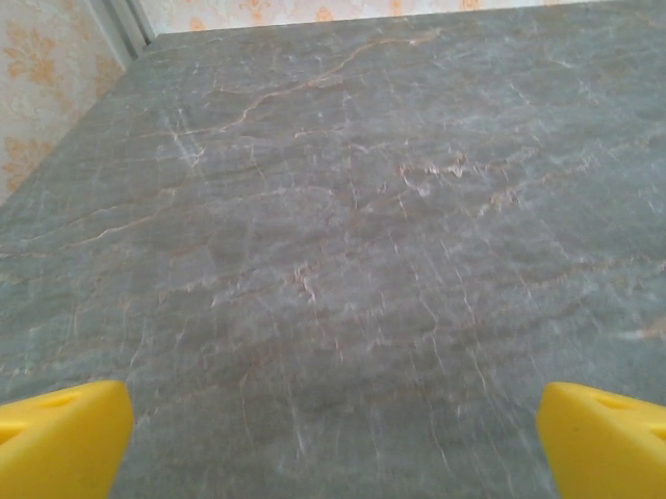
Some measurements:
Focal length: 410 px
- From the camera's point of view, is point (484, 108) more than 8 inches away? Return JSON.
- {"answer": true}
- depth from camera for point (413, 425)
(Unit: inches) Round it. Return JSON.
- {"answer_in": 6}
- Tell which is farther away: point (52, 187) or point (21, 48). Return JSON.
- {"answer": "point (21, 48)"}
- Report the depth value at point (599, 94). (Unit: inches) Round it. Return JSON.
- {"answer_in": 10}
- From the camera's viewpoint, is point (26, 297) closer in than point (436, 59)? Return JSON.
- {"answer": true}
- Give an estimate of the distance between point (52, 187) and point (436, 59). (Unit: inches) Round it. Return JSON.
- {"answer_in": 12}
- dist point (599, 94) to point (484, 108) in inches? Round it. Return JSON.
- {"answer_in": 3}
- What's the distance between point (21, 48) and point (26, 297) in inches? Round it. Return JSON.
- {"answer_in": 10}
